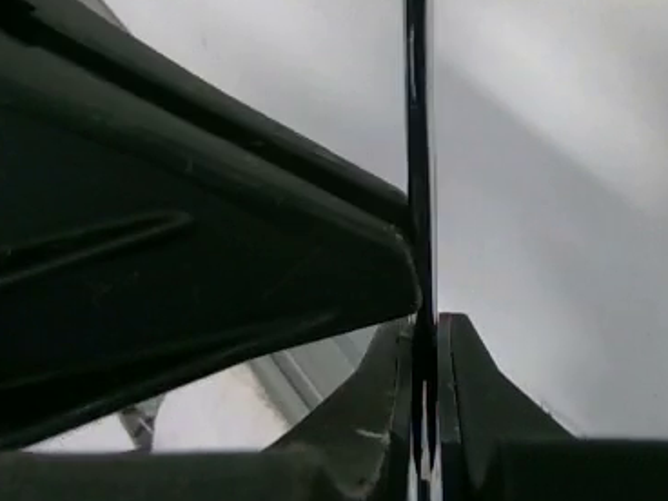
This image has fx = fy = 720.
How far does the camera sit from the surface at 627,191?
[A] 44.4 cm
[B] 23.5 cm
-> [B] 23.5 cm
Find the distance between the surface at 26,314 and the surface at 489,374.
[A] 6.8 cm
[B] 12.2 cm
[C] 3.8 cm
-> [A] 6.8 cm
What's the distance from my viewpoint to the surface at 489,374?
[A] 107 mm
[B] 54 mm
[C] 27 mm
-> [A] 107 mm
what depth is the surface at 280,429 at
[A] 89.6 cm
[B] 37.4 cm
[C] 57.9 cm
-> [B] 37.4 cm
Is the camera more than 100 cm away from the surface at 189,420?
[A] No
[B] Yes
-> [A] No
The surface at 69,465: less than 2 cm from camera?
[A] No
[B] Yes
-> [A] No
